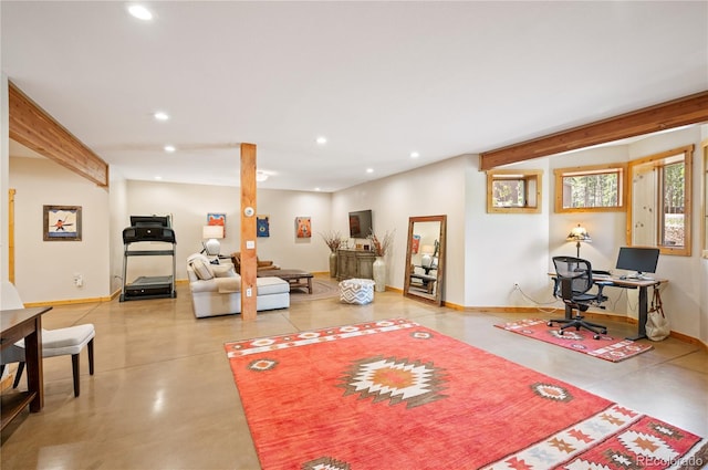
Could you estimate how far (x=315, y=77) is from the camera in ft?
9.36

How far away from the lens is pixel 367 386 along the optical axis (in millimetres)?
2891

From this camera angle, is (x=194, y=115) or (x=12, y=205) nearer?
(x=194, y=115)

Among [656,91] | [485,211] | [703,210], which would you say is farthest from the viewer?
[485,211]

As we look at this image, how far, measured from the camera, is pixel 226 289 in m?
5.30

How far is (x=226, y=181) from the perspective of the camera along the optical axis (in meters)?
8.39

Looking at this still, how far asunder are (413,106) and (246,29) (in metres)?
1.95

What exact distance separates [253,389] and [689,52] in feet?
14.7

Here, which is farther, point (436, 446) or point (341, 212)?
point (341, 212)

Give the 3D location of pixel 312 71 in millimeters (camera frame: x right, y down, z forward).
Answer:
(-357, -1410, 2736)

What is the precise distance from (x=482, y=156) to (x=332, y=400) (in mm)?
4690

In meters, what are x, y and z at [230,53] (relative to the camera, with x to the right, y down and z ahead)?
(-0.95, -1.40, 2.45)

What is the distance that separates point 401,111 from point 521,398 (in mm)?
3094

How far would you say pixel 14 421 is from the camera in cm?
237

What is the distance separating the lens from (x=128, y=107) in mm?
3506

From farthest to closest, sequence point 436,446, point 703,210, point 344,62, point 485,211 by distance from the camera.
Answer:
1. point 485,211
2. point 703,210
3. point 344,62
4. point 436,446

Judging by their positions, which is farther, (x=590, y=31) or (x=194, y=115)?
(x=194, y=115)

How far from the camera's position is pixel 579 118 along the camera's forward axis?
386 centimetres

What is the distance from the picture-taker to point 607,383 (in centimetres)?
295

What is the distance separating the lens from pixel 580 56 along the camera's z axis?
8.24 ft

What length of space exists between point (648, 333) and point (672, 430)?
254 centimetres

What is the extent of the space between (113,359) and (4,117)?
253 cm

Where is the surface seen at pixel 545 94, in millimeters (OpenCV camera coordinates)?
(1932, -1414, 3197)
